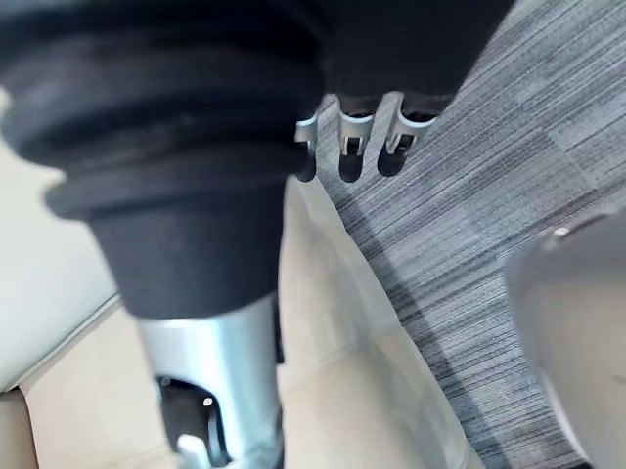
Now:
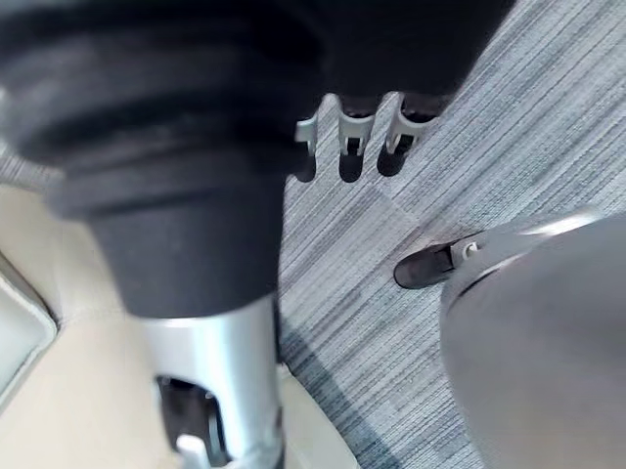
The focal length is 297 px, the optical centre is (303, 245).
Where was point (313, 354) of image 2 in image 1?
[419, 311]
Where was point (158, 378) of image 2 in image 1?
on the gripper
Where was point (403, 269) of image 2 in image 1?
hidden
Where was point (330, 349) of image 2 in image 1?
[441, 310]
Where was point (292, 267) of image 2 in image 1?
[414, 214]
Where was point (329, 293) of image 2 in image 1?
[454, 250]
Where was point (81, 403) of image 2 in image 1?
hidden
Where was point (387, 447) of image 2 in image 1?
[490, 427]
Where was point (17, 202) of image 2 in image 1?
hidden
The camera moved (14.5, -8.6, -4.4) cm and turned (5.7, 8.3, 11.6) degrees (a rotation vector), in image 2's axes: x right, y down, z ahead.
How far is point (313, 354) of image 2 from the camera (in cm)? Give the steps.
In image 1: (419, 311)
Lens distortion: small
Without the rotation = (419, 311) rotated by (-5.7, -8.3, -11.6) degrees = (387, 319)
Shift in x = 387 - 313 = 74 px
Pixels from centre = 387 - 303 = 84 px
Depth = (focal length * move right - pixels from centre * move ahead) / shift = (297 * 14.5 - 84 * (-4.4)) / 74 = (4306.5 - (-369.6)) / 74 = 4676.1 / 74 = 63.2 cm
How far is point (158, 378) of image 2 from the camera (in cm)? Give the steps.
In image 1: it moves with the camera, so can't triangulate
Depth by eye: about 6.3 cm
